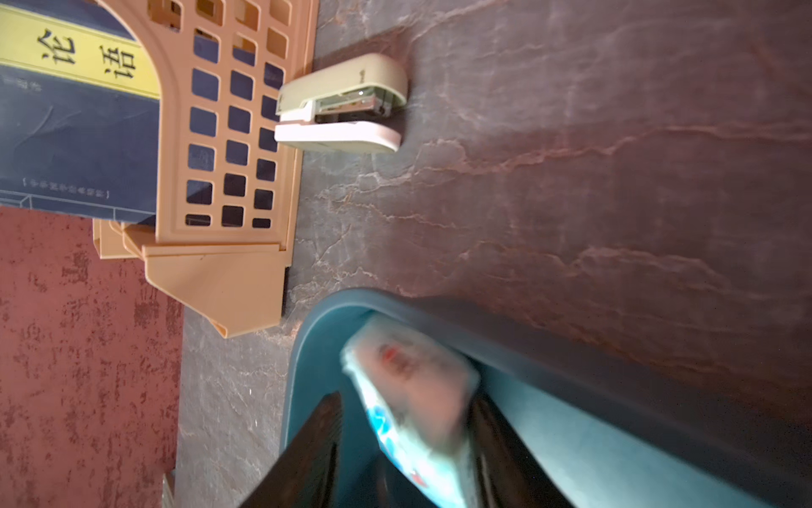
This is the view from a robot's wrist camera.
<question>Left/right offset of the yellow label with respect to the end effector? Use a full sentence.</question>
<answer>Measured left/right from the fingertips, the yellow label sits 7.7 inches left.</answer>
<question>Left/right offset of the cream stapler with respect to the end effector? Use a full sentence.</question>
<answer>Measured left/right from the fingertips, the cream stapler sits 1.8 inches left.</answer>
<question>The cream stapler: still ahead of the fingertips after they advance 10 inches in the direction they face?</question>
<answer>No</answer>
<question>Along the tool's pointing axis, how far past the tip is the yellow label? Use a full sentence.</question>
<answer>For the fingertips to be even with the yellow label, the arm must advance 5.8 inches.</answer>
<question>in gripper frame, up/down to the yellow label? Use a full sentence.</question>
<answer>In the gripper frame, the vertical correction needed to align with the yellow label is 4.4 inches up.</answer>
